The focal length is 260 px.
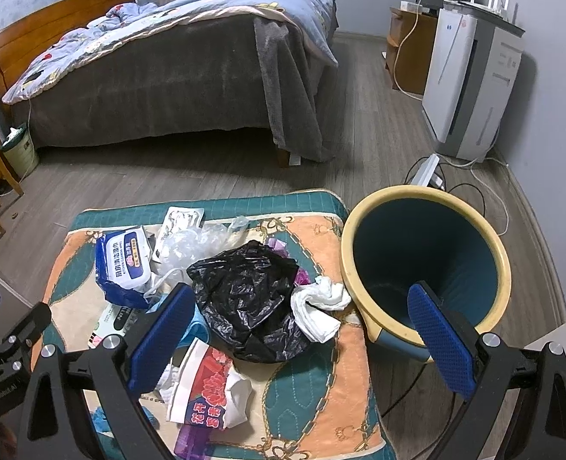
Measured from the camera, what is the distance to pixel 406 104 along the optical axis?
45.28 inches

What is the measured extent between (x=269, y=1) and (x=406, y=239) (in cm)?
68.6

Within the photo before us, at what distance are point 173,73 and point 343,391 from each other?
865mm

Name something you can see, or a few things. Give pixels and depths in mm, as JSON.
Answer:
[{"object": "crumpled black bag", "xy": [250, 297], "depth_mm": 272}, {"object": "bin", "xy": [424, 258], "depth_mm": 450}, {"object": "white tissue wad", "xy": [310, 320], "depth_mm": 246}]

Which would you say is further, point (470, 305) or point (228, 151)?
point (228, 151)

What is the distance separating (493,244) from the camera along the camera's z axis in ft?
1.003

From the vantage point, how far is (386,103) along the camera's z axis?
1152 mm

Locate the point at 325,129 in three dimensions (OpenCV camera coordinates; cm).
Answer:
(16.7, -40.0, 98.6)

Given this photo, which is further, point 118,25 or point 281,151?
point 118,25

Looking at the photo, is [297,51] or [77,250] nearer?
[77,250]

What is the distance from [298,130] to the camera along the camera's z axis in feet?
2.380

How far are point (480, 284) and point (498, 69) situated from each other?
0.775 meters

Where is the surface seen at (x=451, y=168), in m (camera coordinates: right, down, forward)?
(0.622, -0.221, 0.815)

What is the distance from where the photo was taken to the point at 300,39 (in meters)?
0.561

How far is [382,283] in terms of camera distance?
1.719 feet

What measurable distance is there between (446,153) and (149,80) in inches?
43.93

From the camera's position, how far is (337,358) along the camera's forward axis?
259mm

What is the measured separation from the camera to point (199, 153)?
921 mm
